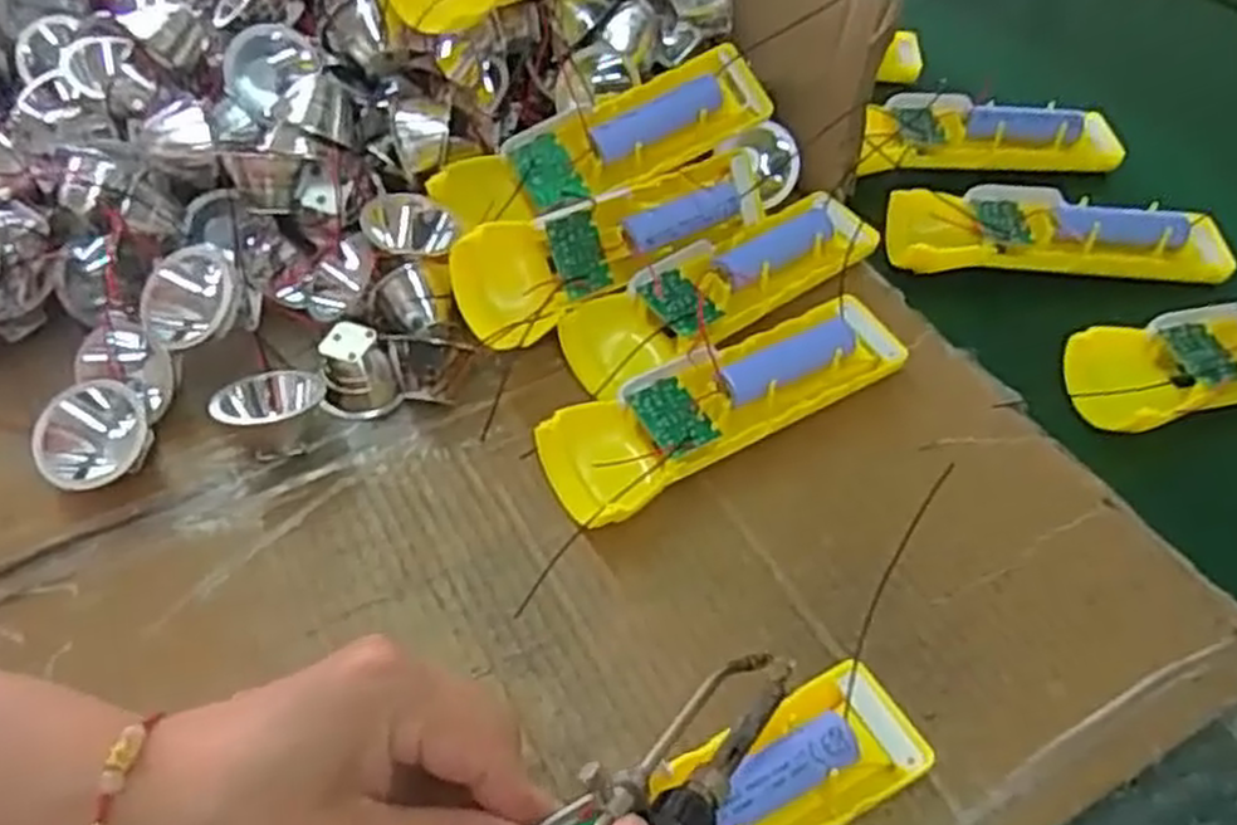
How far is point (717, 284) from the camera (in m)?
0.443
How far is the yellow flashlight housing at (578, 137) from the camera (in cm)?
45.5
